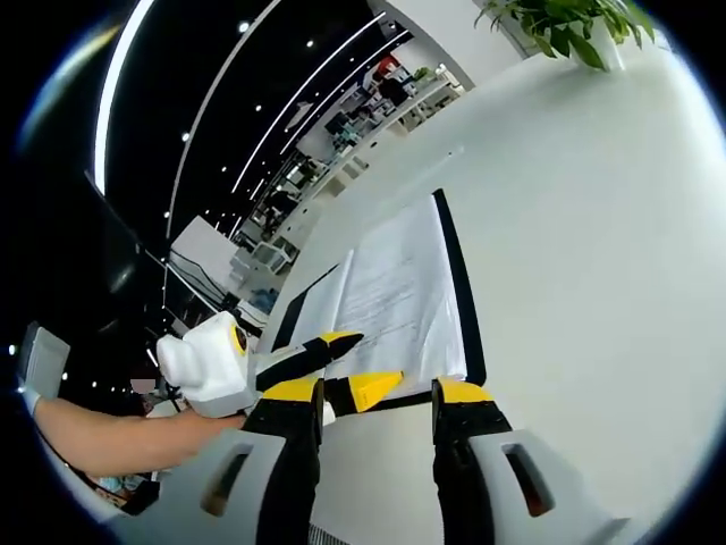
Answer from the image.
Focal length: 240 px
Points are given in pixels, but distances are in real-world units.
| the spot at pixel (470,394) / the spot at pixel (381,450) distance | 5 inches |
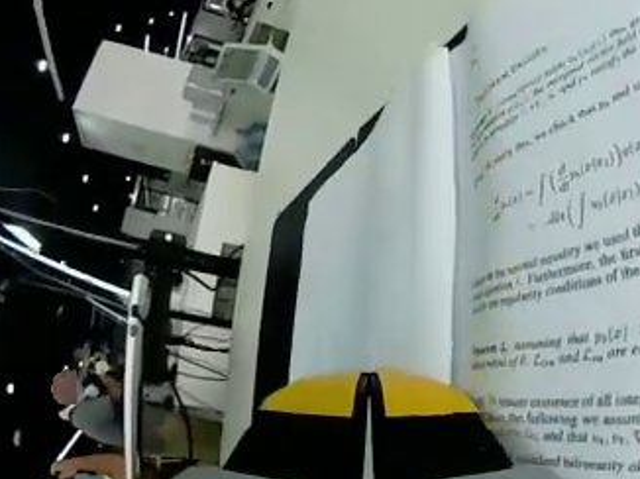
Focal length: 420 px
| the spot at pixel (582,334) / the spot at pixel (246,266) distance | 19 inches |
